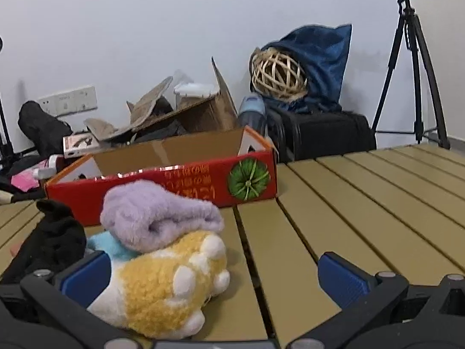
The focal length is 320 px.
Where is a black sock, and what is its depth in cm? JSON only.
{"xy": [52, 238], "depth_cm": 23.9}
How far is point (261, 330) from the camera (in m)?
0.204
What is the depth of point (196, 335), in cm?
20.7
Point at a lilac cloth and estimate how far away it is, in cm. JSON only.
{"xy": [155, 215], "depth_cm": 22.6}
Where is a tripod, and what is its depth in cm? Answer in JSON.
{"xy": [414, 58], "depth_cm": 86.0}
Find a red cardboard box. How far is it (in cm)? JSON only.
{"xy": [172, 178], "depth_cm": 41.4}
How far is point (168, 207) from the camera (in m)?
0.235
